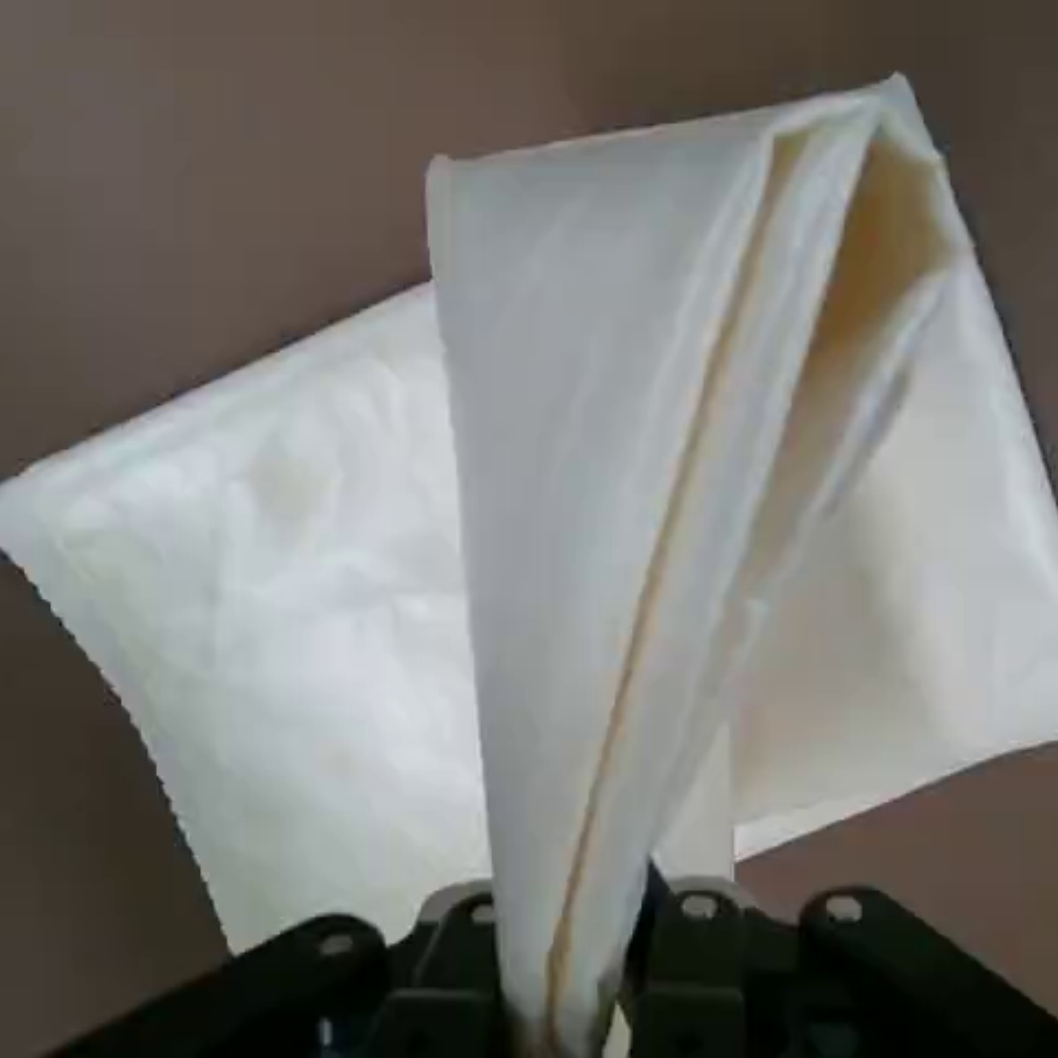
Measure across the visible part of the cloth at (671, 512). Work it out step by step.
Actual size ≈ 36.0 cm
Edge pixels: (175, 802), (998, 323)
Size in pixels = √((998 - 175)² + (802 - 323)²) = 952 px
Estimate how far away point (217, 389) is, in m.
0.313
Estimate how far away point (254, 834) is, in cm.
33.1
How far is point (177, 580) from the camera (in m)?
0.318
